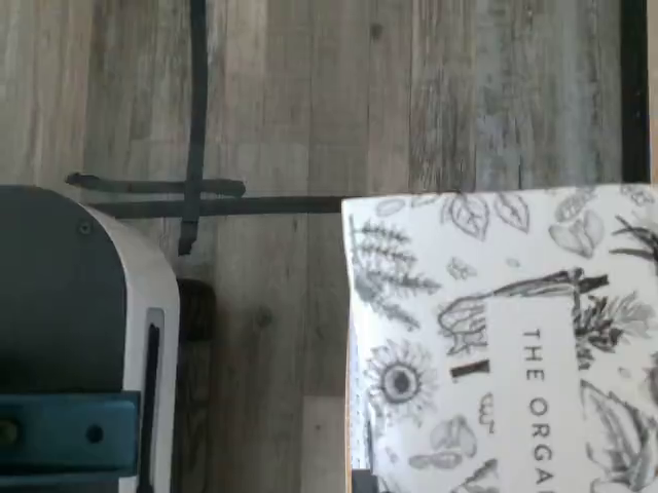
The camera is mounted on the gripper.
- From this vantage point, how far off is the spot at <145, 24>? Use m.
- The camera is 0.726 meters from the spot at <145, 24>.
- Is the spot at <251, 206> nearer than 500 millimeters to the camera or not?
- No
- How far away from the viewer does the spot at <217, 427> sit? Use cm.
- It's 66.2 centimeters away.
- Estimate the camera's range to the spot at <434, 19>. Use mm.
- Somewhere near 702 millimeters.
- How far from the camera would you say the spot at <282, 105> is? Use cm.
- I'd say 70.3 centimeters.
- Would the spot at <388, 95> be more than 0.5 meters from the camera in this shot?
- Yes
